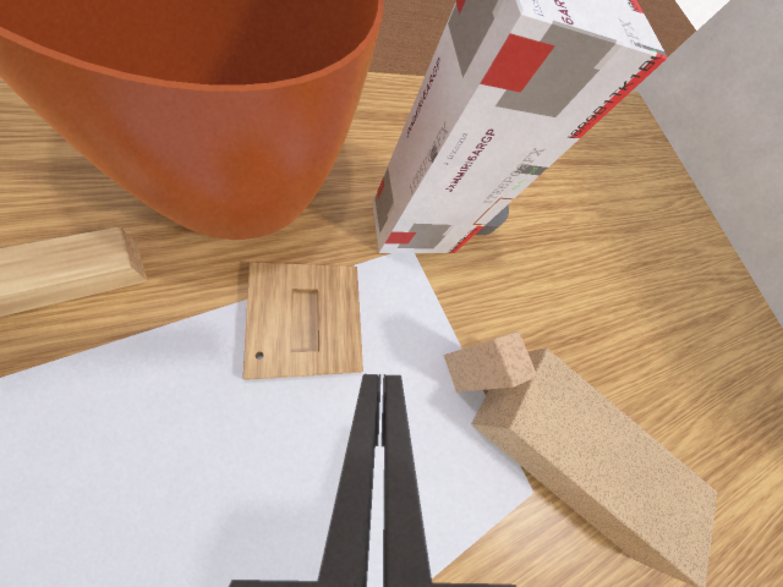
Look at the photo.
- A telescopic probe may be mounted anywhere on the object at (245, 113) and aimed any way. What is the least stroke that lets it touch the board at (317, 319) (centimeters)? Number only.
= 2.1
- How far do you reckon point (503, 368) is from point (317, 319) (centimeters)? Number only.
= 14.1
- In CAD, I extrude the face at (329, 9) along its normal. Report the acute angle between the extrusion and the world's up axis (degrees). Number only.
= 86
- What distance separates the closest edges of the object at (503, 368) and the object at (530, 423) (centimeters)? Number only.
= 1.2
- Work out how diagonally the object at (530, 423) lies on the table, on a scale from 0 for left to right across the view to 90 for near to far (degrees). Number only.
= 37
